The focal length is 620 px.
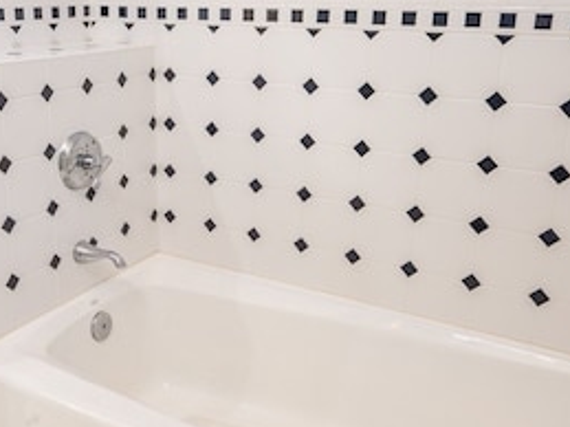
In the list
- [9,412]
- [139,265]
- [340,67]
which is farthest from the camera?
[139,265]

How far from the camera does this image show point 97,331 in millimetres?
1771

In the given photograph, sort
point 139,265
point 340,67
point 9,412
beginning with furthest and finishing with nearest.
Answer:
point 139,265 > point 340,67 > point 9,412

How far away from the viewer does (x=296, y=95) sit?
5.98 ft

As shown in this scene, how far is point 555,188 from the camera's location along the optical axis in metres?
1.65

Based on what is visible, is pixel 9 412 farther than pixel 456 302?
No

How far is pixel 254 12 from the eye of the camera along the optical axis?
70.5 inches

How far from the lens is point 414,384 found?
1.84 metres

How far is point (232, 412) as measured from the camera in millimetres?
1972

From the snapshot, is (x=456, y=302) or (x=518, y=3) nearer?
(x=518, y=3)

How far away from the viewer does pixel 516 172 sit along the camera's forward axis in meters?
1.67

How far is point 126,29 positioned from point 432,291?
1.23 metres

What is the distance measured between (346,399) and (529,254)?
64 centimetres

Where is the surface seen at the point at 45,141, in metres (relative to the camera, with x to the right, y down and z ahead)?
(-0.64, -0.19, 1.56)

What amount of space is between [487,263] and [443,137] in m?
0.35

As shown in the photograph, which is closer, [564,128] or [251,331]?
[564,128]

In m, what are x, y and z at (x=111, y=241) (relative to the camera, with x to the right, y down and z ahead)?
(-0.55, 0.08, 1.92)

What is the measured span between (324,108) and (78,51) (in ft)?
2.35

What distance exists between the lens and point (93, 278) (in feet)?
6.09

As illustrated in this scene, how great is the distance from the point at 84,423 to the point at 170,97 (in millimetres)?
1048

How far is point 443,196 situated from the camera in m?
1.75

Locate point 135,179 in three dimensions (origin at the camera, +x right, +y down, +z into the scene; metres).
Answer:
(-0.50, -0.11, 1.99)

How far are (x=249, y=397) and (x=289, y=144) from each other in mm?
787
